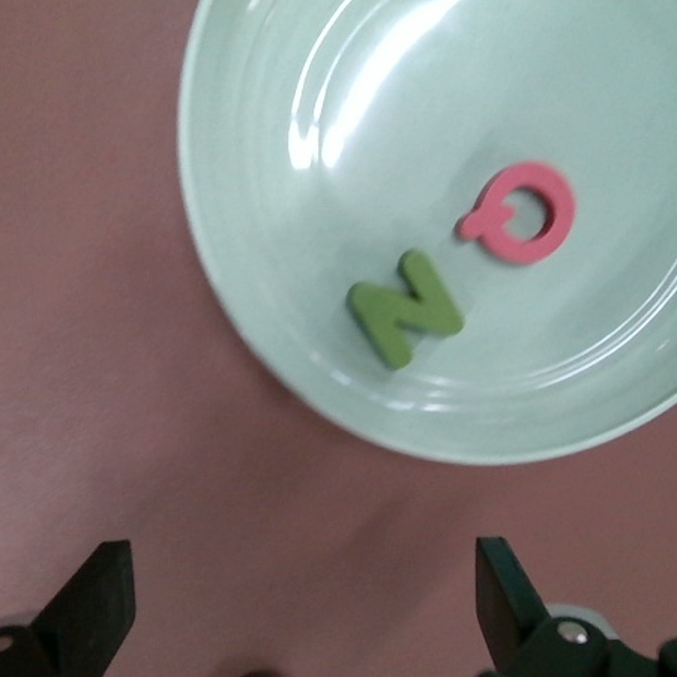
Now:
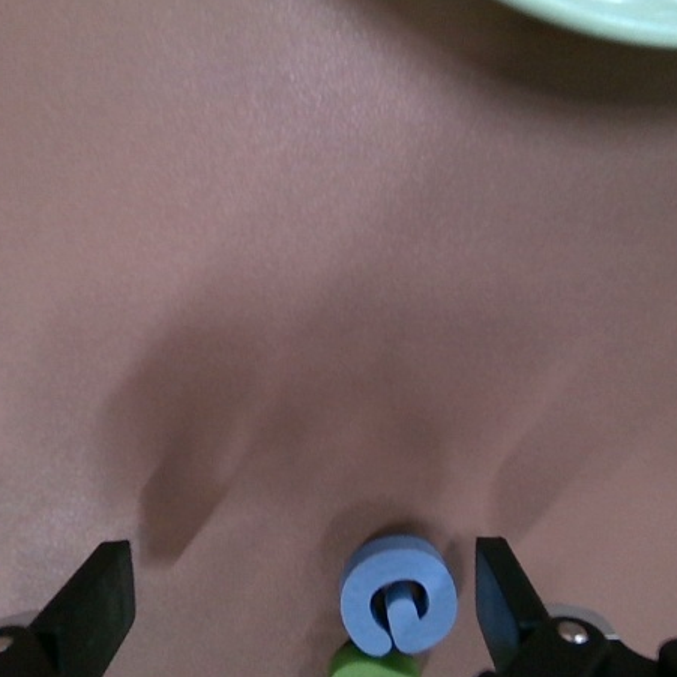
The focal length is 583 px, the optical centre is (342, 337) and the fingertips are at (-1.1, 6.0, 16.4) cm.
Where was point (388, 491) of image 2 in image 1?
[253, 651]
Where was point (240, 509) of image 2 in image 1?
[166, 634]
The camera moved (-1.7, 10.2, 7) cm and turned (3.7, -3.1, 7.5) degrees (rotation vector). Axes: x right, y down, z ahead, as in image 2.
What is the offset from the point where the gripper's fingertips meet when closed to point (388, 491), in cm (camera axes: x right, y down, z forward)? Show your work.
In image 1: (253, 651)
Lens distortion: small
Without the rotation = (253, 651) rotated by (-3.7, 3.1, -7.5) degrees = (328, 707)
Parallax in y = 707 - 491 = 216 px
Pixels from centre = 707 - 337 = 370 px
Depth = (focal length * move down - pixels from centre * move ahead) / parallax = (583 * 10.2 - 370 * 7) / 216 = (5946.6 - 2590) / 216 = 3356.6 / 216 = 15.5 cm
Right of the camera = (x - centre x) * depth / focal length = (388 - 342) * 15.5 / 583 = 1.2 cm
Down from the camera = (y - centre y) * depth / focal length = (491 - 337) * 15.5 / 583 = 4.1 cm
Offset = (right, down, depth) - fingertips = (1.2, 4.1, 15.5) - (-1.1, 6.0, 16.4) = (2.3, -1.9, -0.9) cm
Between the fingers? no
